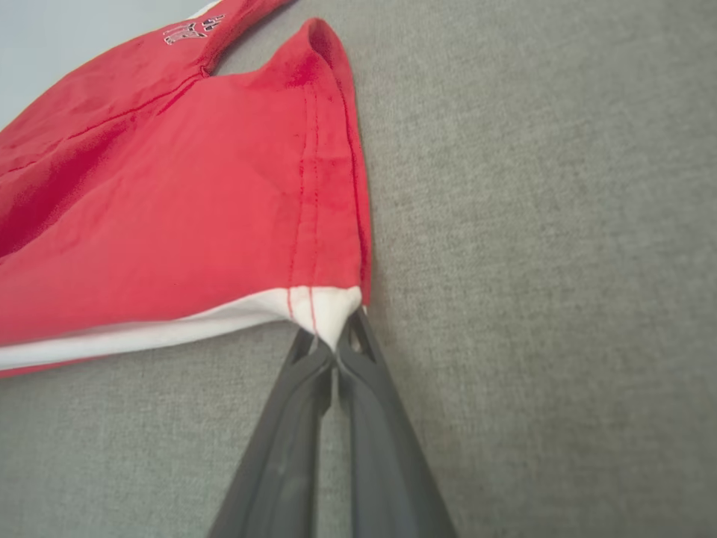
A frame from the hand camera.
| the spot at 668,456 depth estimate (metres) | 0.068 |
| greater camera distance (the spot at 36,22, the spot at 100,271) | spot at 36,22 |
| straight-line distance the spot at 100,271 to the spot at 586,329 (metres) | 0.177 |
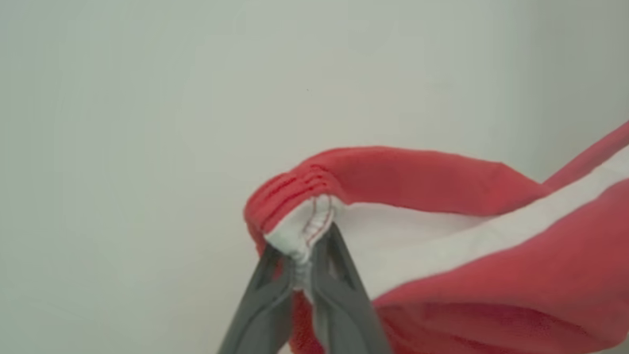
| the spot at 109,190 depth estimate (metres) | 0.267 |
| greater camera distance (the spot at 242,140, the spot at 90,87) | spot at 242,140 |
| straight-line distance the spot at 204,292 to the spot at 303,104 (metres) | 0.175 |
